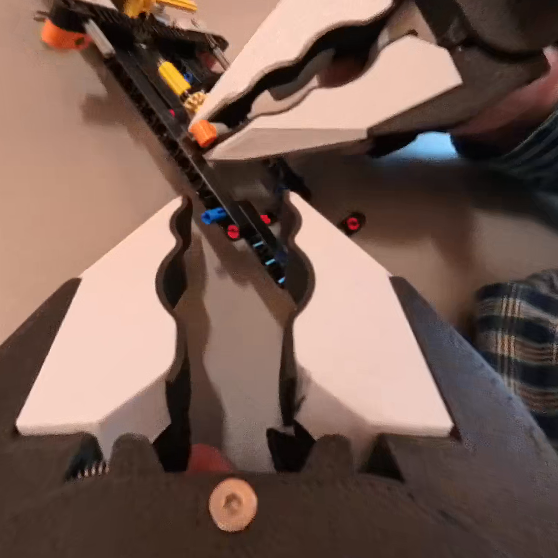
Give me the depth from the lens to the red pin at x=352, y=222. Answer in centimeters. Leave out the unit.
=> 19.8
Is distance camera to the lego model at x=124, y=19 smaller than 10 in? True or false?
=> True.
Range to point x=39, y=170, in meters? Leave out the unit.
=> 0.140
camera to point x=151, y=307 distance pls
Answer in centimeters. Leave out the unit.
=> 8.3
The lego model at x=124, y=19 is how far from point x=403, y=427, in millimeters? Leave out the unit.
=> 165
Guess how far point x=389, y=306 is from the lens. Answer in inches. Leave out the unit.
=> 3.5
